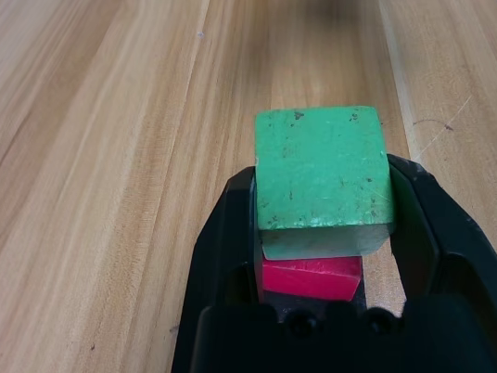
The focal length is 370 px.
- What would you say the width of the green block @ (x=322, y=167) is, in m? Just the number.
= 0.041
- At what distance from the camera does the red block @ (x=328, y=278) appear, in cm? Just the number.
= 13.4
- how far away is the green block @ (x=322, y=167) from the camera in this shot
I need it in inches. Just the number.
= 4.6
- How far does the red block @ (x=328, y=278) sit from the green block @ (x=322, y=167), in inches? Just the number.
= 1.8
